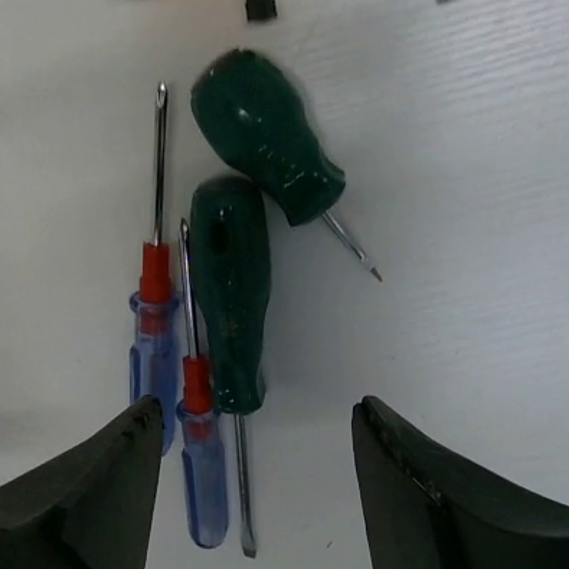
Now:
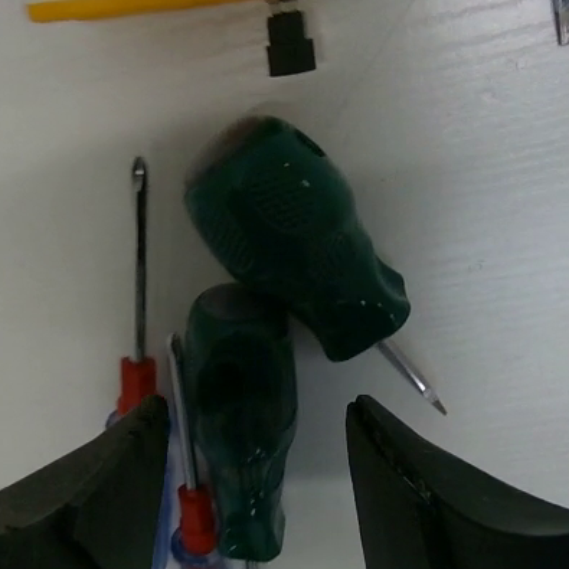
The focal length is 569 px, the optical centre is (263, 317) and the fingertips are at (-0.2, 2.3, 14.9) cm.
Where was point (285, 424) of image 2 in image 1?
[262, 285]
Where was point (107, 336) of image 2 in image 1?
[134, 226]
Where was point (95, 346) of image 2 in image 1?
[125, 235]
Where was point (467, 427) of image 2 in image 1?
[400, 294]
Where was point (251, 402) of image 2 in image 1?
[236, 268]
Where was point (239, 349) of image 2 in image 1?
[228, 224]
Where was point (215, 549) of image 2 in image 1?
[211, 409]
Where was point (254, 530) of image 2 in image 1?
[240, 379]
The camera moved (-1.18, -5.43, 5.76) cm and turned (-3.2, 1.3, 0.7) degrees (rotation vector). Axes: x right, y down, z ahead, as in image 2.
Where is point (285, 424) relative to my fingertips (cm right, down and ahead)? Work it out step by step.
In image 1: (262, 285)
Lens distortion: small
With the camera's turn undone = (262, 285) rotated by (3.2, -1.3, -0.7) degrees = (248, 253)
Disparity in y = 253 - 424 = -171 px
Pixels from centre = 253 - 317 = -64 px
Depth = (focal length × move down - pixels from centre × move ahead) / disparity = (569 × (-5.43) - (-64) × 5.76) / (-171) = (-3089.67 - (-368.64)) / (-171) = -2721.03 / (-171) = 15.9 cm
Right of the camera = (x - centre x) × depth / focal length = (285 - 263) × 15.9 / 569 = 0.6 cm
Down from the camera = (y - centre y) × depth / focal length = (424 - 317) × 15.9 / 569 = 3.0 cm
From the fingertips = (right, down, depth) - fingertips = (0.6, 3.0, 15.9) - (-0.2, 2.3, 14.9) = (0.8, 0.7, 1.0) cm
Between the fingers? maybe
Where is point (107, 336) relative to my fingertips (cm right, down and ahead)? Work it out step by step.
In image 1: (134, 226)
Lens distortion: small
With the camera's turn undone = (134, 226) rotated by (3.2, -1.3, -0.7) degrees = (118, 194)
Disparity in y = 194 - 336 = -142 px
Pixels from centre = 194 - 317 = -123 px
Depth = (focal length × move down - pixels from centre × move ahead) / disparity = (569 × (-5.43) - (-123) × 5.76) / (-142) = (-3089.67 - (-708.48)) / (-142) = -2381.19 / (-142) = 16.8 cm
Right of the camera = (x - centre x) × depth / focal length = (107 - 263) × 16.8 / 569 = -4.6 cm
Down from the camera = (y - centre y) × depth / focal length = (336 - 317) × 16.8 / 569 = 0.6 cm
From the fingertips = (right, down, depth) - fingertips = (-4.6, 0.6, 16.8) - (-0.2, 2.3, 14.9) = (-4.4, -1.7, 1.9) cm
Between the fingers? no
